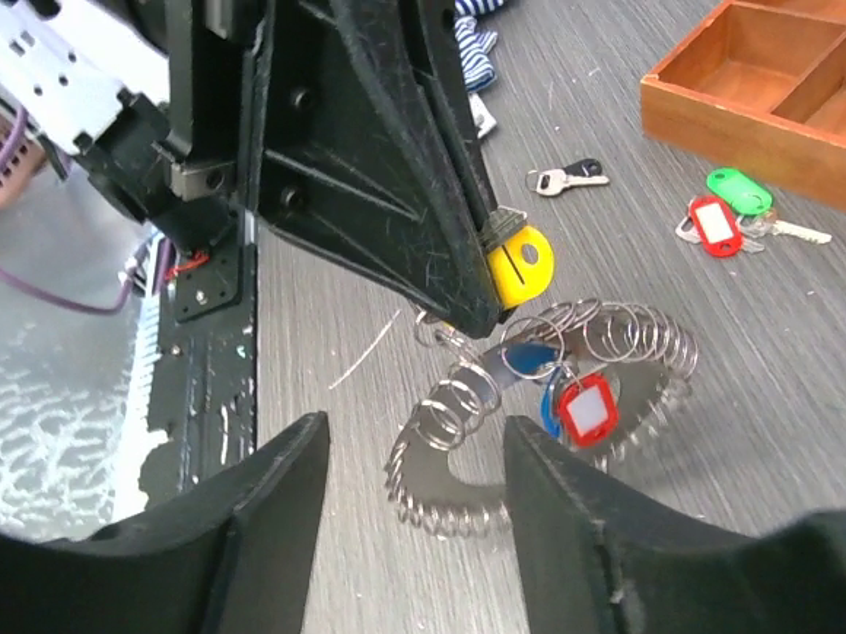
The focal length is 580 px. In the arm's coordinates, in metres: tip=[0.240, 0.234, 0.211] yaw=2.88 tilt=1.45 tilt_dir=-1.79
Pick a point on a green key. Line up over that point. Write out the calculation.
Green key: at (747, 197)
Spot straight below the gripper: (541, 576)
Gap right in the picture ≈ 0.161 m
Gap up in the picture ≈ 0.218 m
Picture right, in the arm's axes = (cos(yaw), sin(yaw)) = (cos(2.88), sin(2.88)) = (-0.966, 0.259)
Picture up, in the arm's axes = (-sin(yaw), cos(yaw)) = (-0.259, -0.966)
Move = gap right · picture right + gap up · picture up = 0.161 · (-0.966, 0.259) + 0.218 · (-0.259, -0.966) = (-0.212, -0.169) m
New position = tip + move = (0.240, 0.234) + (-0.212, -0.169) = (0.028, 0.065) m
Length of the move = √((-0.212)² + (-0.169)²) = 0.271 m
Lined up before the move (within 0.02 m)? 0.271 ≥ 0.02, so no
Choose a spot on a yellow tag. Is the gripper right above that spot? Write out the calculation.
Yellow tag: at (521, 263)
Spot straight below the gripper: (541, 576)
Gap right in the picture ≈ 0.033 m (measured parallel to the ground, though from here the point appears left of the landing spot)
Gap up in the picture ≈ 0.038 m
Picture right, in the arm's axes = (cos(yaw), sin(yaw)) = (cos(2.88), sin(2.88)) = (-0.966, 0.259)
Picture up, in the arm's axes = (-sin(yaw), cos(yaw)) = (-0.259, -0.966)
Move = gap right · picture right + gap up · picture up = 0.033 · (-0.966, 0.259) + 0.038 · (-0.259, -0.966) = (-0.042, -0.028) m
New position = tip + move = (0.240, 0.234) + (-0.042, -0.028) = (0.198, 0.206) m
Length of the move = √((-0.042)² + (-0.028)²) = 0.050 m
Lined up (within 0.02 m)? 0.050 ≥ 0.02, so no
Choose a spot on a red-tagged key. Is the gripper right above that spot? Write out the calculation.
Red-tagged key: at (588, 414)
Spot straight below the gripper: (541, 576)
Gap right in the picture ≈ 0.042 m
Gap up in the picture ≈ 0.033 m
Picture right, in the arm's axes = (cos(yaw), sin(yaw)) = (cos(2.88), sin(2.88)) = (-0.966, 0.259)
Picture up, in the arm's axes = (-sin(yaw), cos(yaw)) = (-0.259, -0.966)
Move = gap right · picture right + gap up · picture up = 0.042 · (-0.966, 0.259) + 0.033 · (-0.259, -0.966) = (-0.049, -0.021) m
New position = tip + move = (0.240, 0.234) + (-0.049, -0.021) = (0.191, 0.213) m
Length of the move = √((-0.049)² + (-0.021)²) = 0.053 m
Lined up (within 0.02 m)? 0.053 ≥ 0.02, so no
